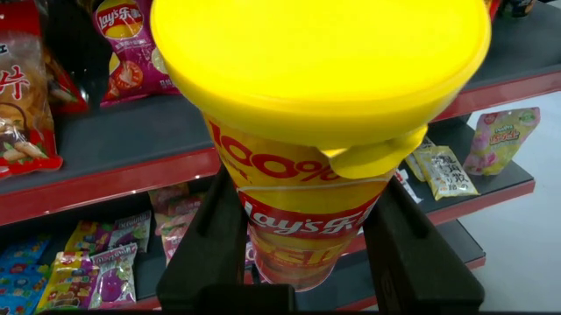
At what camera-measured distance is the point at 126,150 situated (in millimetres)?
402

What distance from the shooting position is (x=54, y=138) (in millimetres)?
438

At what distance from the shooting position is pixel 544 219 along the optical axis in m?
1.37

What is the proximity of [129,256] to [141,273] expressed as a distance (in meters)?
0.05

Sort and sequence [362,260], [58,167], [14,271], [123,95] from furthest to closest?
[362,260] > [14,271] > [123,95] > [58,167]

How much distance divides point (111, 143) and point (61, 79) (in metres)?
0.18

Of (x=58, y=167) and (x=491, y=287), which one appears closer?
(x=58, y=167)

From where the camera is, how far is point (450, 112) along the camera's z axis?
471 millimetres

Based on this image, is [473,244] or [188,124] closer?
[188,124]

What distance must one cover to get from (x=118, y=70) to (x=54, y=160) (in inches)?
7.22

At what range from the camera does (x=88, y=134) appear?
444 millimetres

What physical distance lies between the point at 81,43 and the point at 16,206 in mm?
338

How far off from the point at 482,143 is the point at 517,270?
30.99 inches

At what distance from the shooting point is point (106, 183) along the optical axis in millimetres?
379

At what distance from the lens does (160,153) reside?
1.283 ft

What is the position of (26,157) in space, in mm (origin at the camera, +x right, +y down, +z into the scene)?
(-342, -7, 378)

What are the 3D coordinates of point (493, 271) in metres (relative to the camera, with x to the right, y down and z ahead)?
(0.908, 0.467, 1.219)

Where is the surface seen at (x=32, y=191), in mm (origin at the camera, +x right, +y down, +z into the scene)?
(-323, 36, 365)

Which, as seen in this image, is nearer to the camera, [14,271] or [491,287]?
[14,271]

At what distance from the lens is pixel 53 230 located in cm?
81.6

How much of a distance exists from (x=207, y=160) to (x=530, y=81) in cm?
55.5

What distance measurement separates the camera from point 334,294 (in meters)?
1.06

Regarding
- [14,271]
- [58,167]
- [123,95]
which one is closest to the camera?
[58,167]
